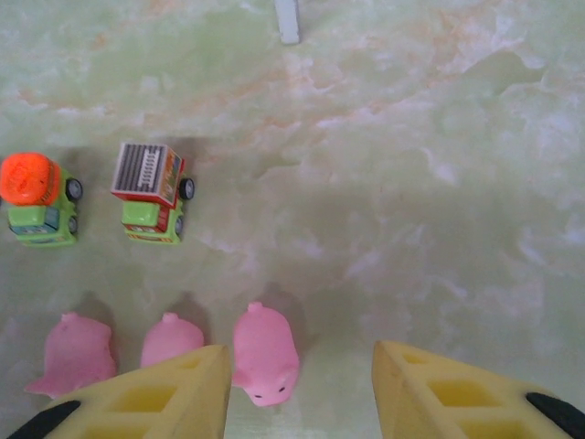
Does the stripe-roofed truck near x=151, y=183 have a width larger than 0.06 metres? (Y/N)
N.
